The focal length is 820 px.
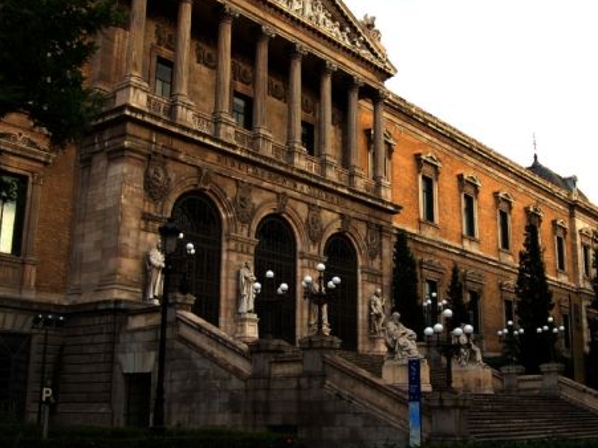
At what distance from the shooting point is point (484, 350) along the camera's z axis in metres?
41.0

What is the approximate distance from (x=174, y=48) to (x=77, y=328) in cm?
1009

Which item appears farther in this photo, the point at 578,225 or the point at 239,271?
the point at 578,225

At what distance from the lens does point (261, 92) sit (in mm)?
29162

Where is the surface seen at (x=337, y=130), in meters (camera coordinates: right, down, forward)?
(1.66, -4.04, 35.38)

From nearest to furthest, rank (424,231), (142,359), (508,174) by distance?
1. (142,359)
2. (424,231)
3. (508,174)

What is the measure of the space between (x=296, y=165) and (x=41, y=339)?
10630 mm

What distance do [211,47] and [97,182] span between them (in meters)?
7.74

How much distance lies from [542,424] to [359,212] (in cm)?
1112

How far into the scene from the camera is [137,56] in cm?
2528

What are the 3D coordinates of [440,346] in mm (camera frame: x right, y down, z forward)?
(4003, 3455, 23184)

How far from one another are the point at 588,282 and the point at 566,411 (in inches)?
1140

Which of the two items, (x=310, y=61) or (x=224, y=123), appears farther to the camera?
(x=310, y=61)

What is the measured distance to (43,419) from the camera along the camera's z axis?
20.9 meters

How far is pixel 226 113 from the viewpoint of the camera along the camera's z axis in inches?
1081

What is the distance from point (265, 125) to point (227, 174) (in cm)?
347

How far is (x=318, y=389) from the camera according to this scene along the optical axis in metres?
19.7

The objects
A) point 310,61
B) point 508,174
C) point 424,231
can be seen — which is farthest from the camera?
point 508,174

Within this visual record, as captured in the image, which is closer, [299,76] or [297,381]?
[297,381]

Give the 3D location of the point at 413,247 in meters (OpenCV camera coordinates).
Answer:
(5.30, 1.08, 38.10)

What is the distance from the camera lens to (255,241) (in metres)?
27.3

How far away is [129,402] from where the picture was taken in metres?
22.9

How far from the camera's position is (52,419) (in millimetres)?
23408
